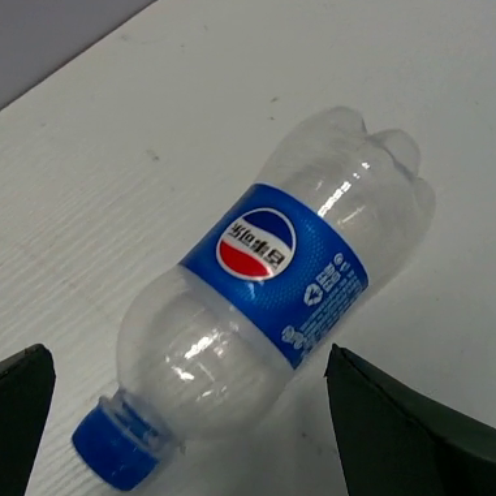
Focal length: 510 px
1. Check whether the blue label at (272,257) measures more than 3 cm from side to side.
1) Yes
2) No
1
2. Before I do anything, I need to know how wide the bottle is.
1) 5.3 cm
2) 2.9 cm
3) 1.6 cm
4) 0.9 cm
1
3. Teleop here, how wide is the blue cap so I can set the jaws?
1.6 cm.
